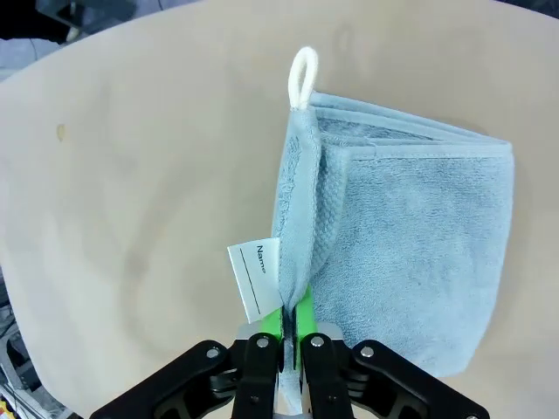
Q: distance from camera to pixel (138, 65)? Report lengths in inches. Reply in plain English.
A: The depth of pixel (138, 65) is 9.4 in.
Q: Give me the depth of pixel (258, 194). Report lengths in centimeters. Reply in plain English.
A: Pixel (258, 194) appears at a camera distance of 23.5 cm.
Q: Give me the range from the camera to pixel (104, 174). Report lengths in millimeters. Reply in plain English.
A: Pixel (104, 174) has a depth from the camera of 275 mm.
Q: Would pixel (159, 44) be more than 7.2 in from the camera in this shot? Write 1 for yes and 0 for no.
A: 1
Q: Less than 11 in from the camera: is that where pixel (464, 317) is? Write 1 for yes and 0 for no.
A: 1
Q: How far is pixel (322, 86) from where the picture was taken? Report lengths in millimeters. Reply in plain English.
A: The camera is separated from pixel (322, 86) by 205 mm.
